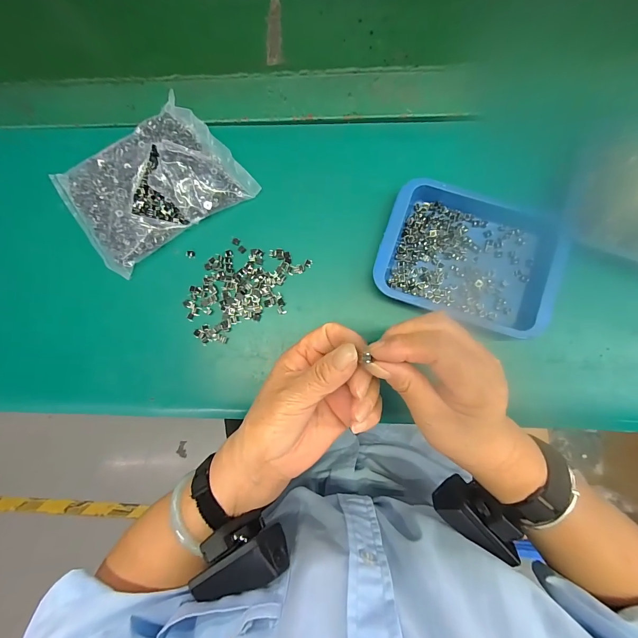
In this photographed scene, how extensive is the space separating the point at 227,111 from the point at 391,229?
21.7 cm

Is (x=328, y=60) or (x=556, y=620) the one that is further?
(x=328, y=60)

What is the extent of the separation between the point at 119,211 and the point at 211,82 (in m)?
0.17

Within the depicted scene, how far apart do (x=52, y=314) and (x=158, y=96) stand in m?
1.08

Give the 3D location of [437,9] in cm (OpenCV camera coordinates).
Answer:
(12.9, -33.7, 34.8)

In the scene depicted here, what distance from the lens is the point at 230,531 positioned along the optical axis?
221 mm

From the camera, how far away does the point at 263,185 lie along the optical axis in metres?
0.33

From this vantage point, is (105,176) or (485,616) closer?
(485,616)

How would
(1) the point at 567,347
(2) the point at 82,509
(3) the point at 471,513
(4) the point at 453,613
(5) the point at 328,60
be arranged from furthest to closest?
1. (2) the point at 82,509
2. (5) the point at 328,60
3. (1) the point at 567,347
4. (3) the point at 471,513
5. (4) the point at 453,613

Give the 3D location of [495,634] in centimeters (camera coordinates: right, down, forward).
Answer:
(9.9, 17.7, 18.0)

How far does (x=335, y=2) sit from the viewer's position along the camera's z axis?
35.1 centimetres

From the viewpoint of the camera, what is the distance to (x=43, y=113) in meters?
0.35

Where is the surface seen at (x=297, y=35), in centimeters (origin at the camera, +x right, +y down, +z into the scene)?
(-2.4, -31.2, 35.2)

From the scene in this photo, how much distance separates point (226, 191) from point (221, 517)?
0.943 ft

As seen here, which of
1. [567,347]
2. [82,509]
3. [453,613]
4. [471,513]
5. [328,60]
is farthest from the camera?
[82,509]

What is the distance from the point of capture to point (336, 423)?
0.24 meters

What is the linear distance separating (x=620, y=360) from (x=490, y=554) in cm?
20.7

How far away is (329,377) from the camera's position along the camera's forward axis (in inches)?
8.01

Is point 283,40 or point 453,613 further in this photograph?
point 283,40

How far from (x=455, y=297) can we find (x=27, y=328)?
4.275 feet

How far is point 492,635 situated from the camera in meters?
0.18

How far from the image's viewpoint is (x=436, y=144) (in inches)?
12.86

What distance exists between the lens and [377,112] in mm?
328
